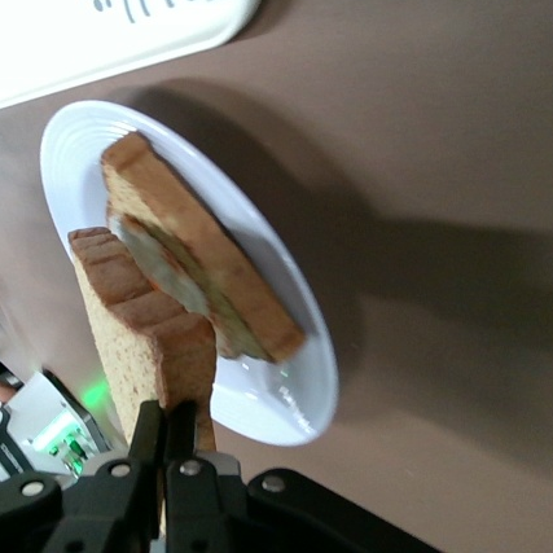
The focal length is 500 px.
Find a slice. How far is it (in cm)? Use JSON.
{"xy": [255, 327], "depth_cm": 20.2}
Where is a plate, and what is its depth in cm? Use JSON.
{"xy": [284, 403], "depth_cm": 25.9}
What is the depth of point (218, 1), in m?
0.185
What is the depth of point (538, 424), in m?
0.192
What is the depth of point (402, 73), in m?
0.155
